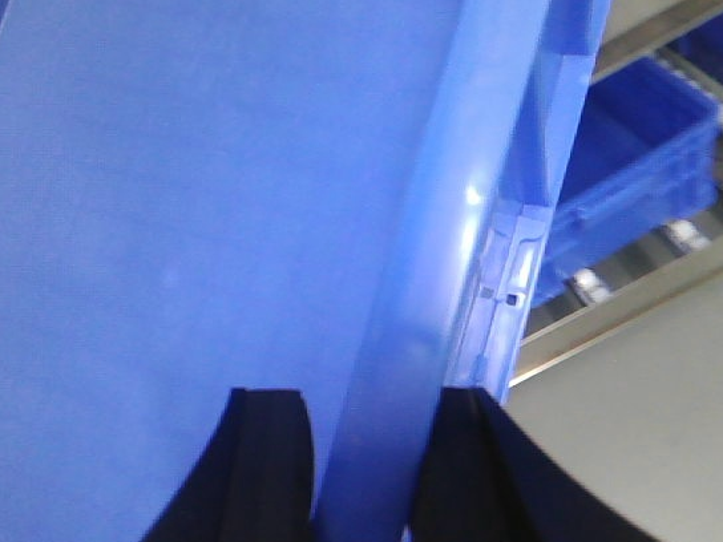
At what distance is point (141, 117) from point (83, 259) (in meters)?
0.07

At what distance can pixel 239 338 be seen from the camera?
268 millimetres

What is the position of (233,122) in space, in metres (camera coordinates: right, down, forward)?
(-0.059, -0.068, 0.296)

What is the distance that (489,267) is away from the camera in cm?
30.9

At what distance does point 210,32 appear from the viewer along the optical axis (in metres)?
0.31

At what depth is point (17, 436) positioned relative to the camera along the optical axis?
294 mm

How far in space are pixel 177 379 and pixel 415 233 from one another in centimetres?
19.0

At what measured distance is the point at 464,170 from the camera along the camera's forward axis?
0.377 feet

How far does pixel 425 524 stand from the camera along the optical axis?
88mm

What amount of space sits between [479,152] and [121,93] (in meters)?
0.25

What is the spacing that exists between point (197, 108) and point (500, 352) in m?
0.18

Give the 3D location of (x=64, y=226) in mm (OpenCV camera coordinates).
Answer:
(-142, -21, 310)

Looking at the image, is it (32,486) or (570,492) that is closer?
(570,492)

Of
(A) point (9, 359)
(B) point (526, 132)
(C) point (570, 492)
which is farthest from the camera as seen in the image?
(A) point (9, 359)

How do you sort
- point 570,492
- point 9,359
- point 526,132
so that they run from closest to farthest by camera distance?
1. point 570,492
2. point 526,132
3. point 9,359

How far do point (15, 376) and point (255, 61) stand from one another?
0.18 metres

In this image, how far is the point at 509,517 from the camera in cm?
8.2

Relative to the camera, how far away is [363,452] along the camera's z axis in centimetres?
10.2

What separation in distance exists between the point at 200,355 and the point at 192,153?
0.09 metres

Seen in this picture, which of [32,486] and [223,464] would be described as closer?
[223,464]

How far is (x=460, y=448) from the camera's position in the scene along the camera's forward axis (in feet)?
0.32

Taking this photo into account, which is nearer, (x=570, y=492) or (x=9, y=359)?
(x=570, y=492)

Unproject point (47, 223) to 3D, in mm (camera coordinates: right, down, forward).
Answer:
(-152, -23, 314)
